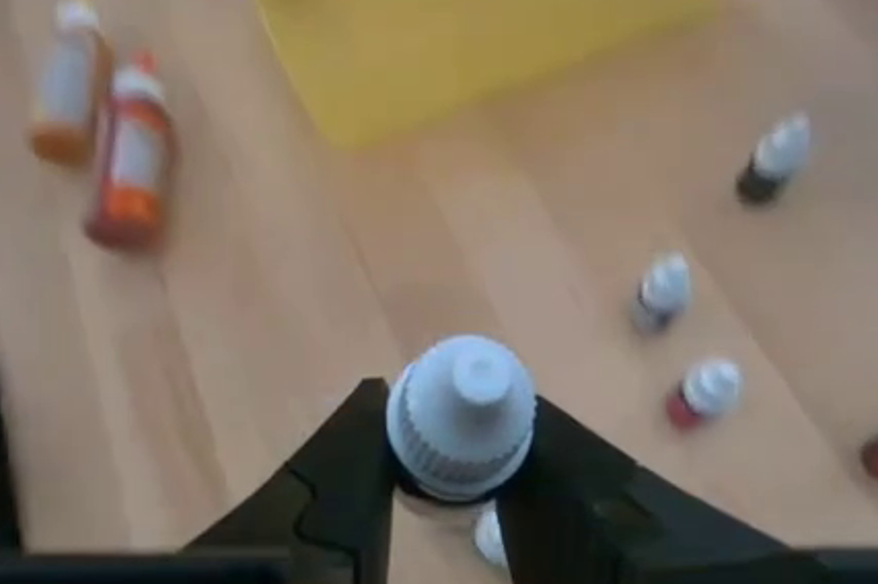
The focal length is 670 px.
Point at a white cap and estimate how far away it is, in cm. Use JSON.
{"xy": [461, 414], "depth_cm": 7.8}
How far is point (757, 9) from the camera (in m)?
0.356
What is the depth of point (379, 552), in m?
0.072
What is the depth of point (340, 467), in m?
0.072
